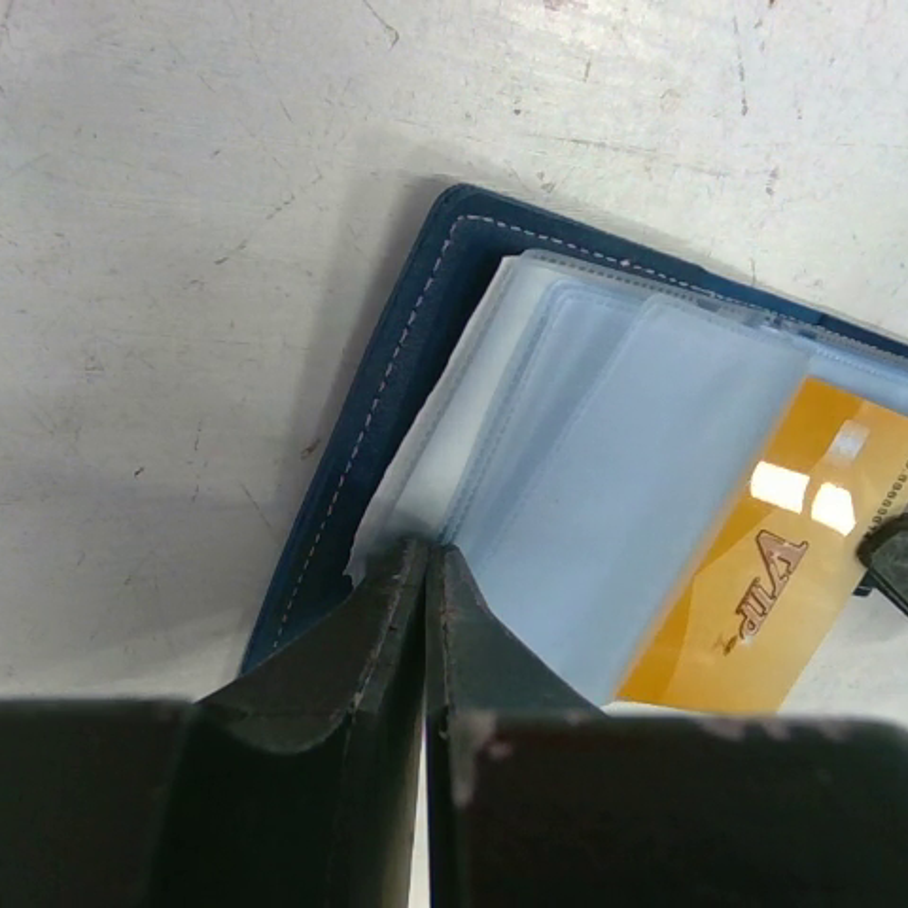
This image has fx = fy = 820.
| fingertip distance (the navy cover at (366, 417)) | 3.1 cm |
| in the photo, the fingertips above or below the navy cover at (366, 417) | below |
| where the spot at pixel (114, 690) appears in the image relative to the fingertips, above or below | below |
